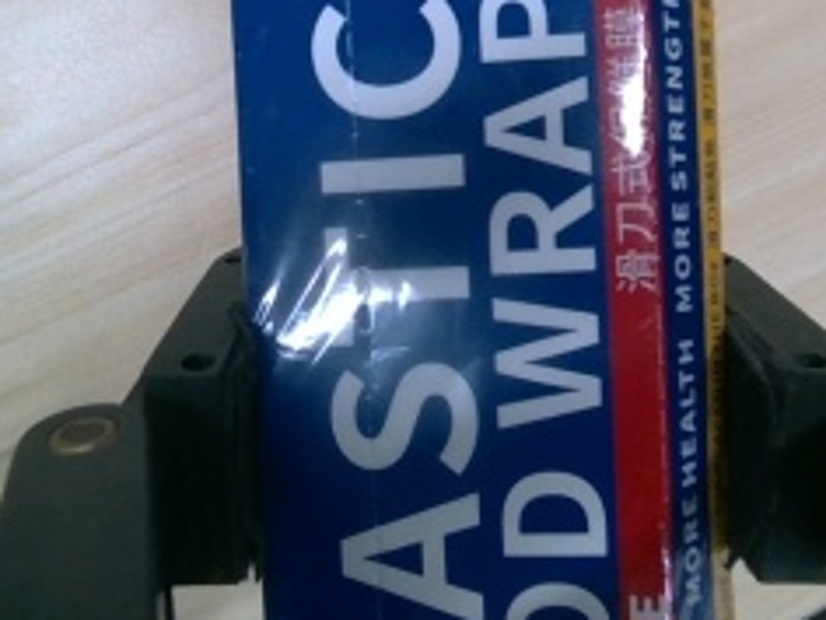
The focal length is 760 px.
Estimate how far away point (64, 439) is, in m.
0.069
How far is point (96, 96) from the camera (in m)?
0.187
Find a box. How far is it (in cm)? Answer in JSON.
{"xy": [477, 166], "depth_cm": 7.8}
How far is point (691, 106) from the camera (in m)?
0.079
